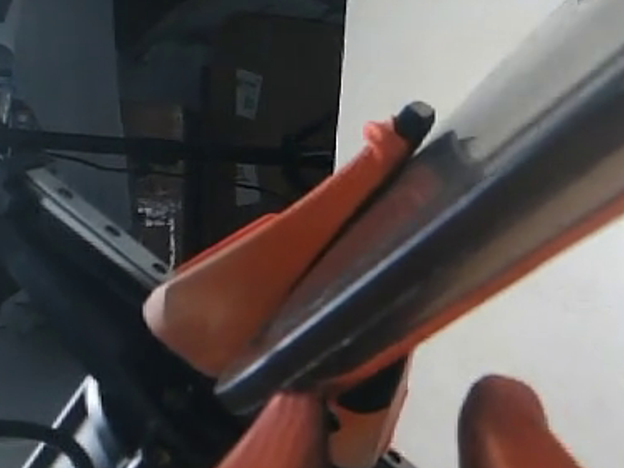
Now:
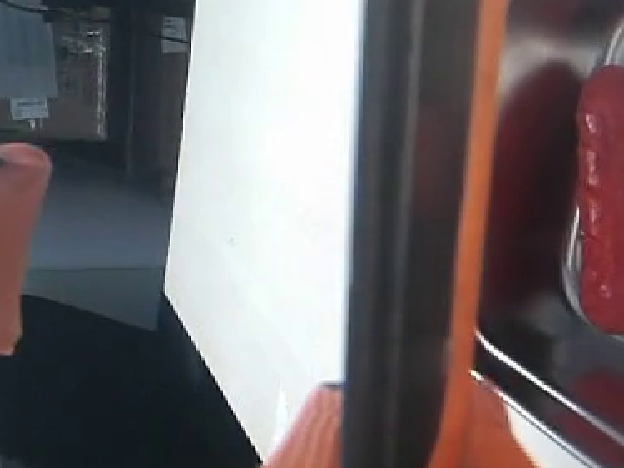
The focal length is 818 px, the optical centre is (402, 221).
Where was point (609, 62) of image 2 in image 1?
out of view
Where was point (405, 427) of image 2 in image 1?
moved
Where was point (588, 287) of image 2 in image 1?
out of view
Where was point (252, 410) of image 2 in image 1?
out of view
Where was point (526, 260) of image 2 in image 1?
out of view
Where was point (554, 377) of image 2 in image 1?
out of view
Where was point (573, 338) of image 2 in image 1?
out of view
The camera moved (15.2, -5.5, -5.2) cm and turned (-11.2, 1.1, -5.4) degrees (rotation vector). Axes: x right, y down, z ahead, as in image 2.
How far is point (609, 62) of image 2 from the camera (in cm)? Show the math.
Match in image 1: out of view, so can't triangulate
Depth by eye: about 31.0 cm
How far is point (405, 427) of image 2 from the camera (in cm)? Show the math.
Match in image 1: it moved, so can't triangulate
Depth by eye: about 7.7 cm
